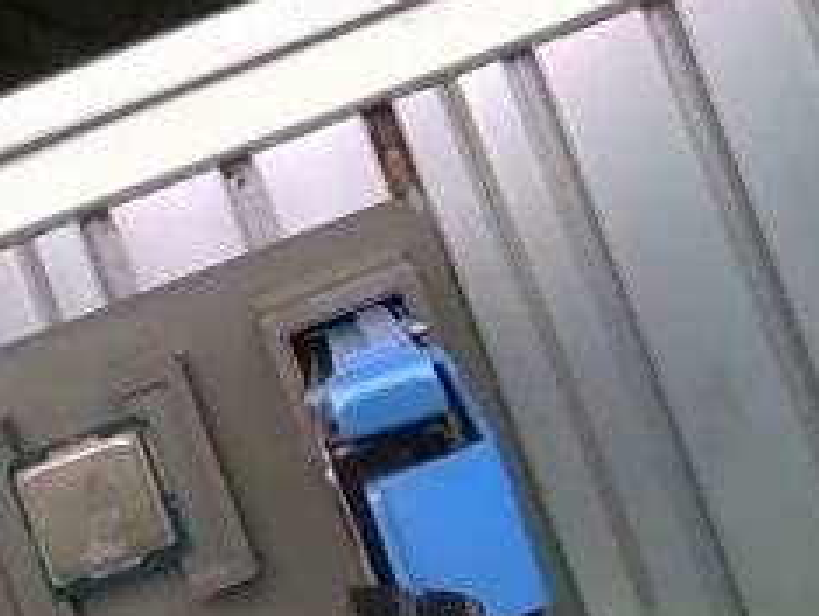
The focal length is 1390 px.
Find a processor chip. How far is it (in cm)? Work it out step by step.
Pixel: (96, 502)
Endpoints: (73, 439), (121, 575)
Span in pixels = sqrt((121 - 73)^2 + (575 - 439)^2) = 144 px
Actual span ≈ 3.5 cm
Distance = focal length * actual span / span in pixels = 1390 * 3.5 / 144 = 33.8 cm
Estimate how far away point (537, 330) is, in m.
0.361
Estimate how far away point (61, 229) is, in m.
0.360
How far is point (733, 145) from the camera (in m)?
0.364
